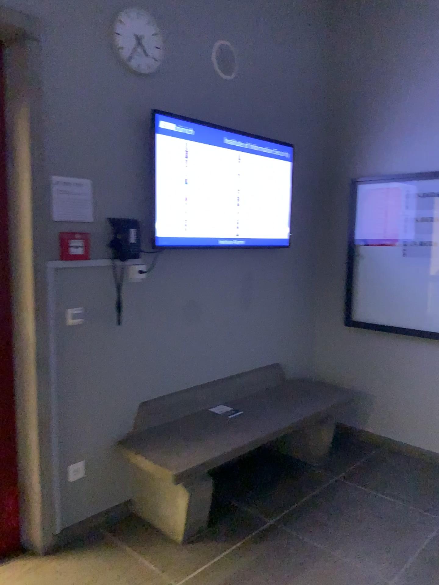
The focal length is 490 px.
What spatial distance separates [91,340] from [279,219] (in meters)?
1.61

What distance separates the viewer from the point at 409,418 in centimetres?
347

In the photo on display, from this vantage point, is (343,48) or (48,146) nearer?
(48,146)

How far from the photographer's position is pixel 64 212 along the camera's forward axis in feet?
7.57

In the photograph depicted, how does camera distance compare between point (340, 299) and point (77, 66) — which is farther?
point (340, 299)

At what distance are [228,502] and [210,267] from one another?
55.3 inches

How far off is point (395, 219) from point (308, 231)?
0.66 metres

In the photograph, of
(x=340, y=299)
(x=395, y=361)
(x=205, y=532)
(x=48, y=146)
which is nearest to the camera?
(x=48, y=146)

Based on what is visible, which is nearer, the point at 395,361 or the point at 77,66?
the point at 77,66

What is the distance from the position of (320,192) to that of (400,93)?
0.89 meters

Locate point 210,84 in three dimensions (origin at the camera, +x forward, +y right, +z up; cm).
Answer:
(294, -5, 122)

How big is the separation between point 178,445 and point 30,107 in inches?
69.3

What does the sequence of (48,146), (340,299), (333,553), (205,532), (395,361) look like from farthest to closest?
1. (340,299)
2. (395,361)
3. (205,532)
4. (333,553)
5. (48,146)

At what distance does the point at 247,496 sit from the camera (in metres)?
2.89

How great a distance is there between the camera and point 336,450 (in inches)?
138

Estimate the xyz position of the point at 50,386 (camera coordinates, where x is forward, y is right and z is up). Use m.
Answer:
(2.31, -0.80, -0.48)

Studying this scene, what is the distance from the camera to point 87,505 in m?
2.56

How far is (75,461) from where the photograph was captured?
97.6 inches

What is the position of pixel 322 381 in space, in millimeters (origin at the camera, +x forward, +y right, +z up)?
(3875, 828, -762)

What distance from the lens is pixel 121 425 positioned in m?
2.67

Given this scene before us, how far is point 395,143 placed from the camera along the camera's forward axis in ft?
11.3

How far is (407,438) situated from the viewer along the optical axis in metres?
3.49

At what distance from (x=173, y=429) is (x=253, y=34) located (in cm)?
255
